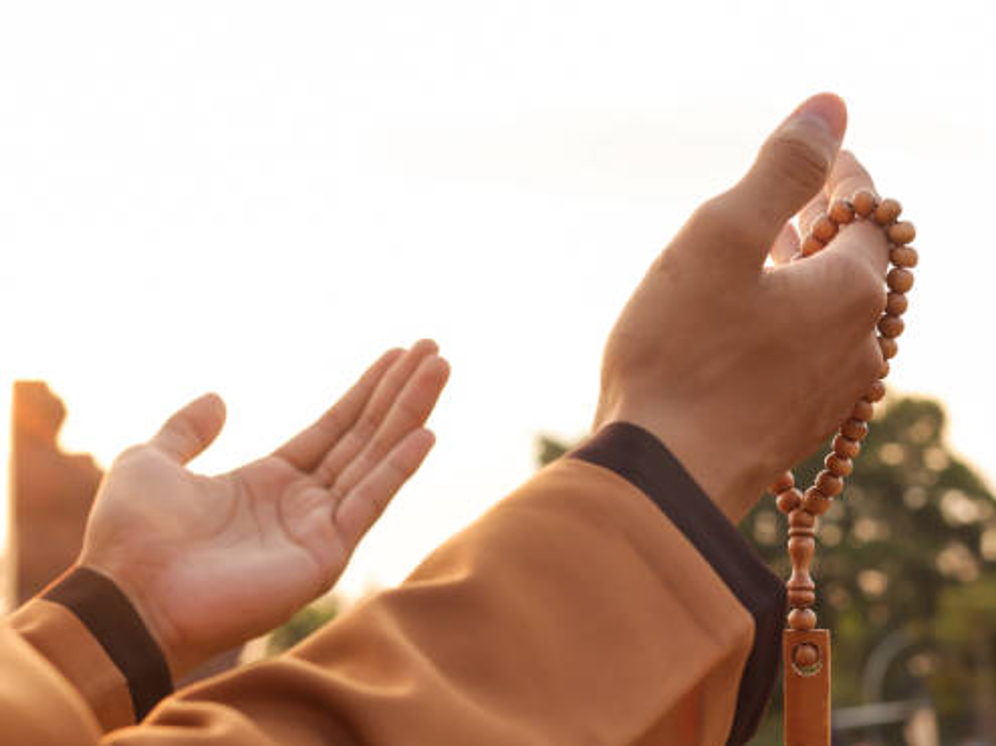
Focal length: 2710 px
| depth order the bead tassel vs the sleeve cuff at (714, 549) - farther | bead tassel |
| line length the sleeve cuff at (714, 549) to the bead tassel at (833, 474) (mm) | 195 |
